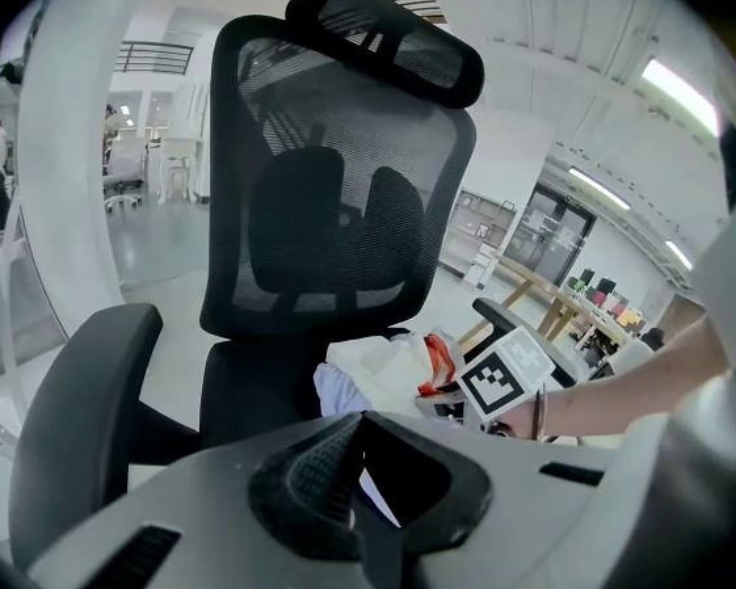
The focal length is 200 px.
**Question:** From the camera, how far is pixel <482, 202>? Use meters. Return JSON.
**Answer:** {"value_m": 2.642}

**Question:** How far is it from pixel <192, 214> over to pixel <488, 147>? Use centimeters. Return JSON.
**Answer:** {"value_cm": 378.9}

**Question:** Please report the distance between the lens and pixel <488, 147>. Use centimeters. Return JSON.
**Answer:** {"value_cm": 236.5}

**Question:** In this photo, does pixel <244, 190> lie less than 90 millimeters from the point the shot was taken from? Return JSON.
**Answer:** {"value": false}

